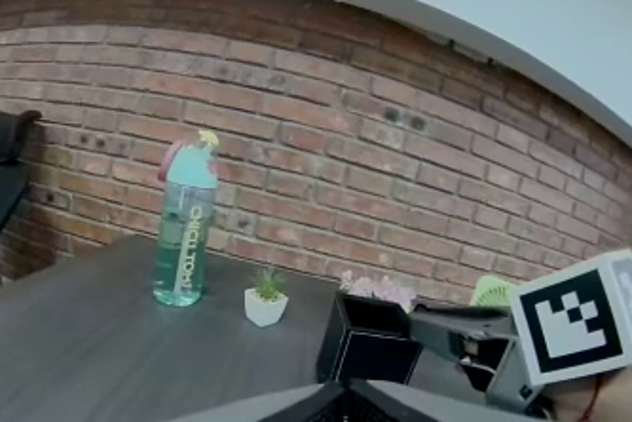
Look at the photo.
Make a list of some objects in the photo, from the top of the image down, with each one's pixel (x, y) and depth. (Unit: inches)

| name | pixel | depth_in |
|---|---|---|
| green water bottle | [188, 170] | 15.0 |
| pink flower | [386, 289] | 20.5 |
| green plastic object | [492, 291] | 20.3 |
| small potted plant | [266, 301] | 17.4 |
| black box | [365, 339] | 11.1 |

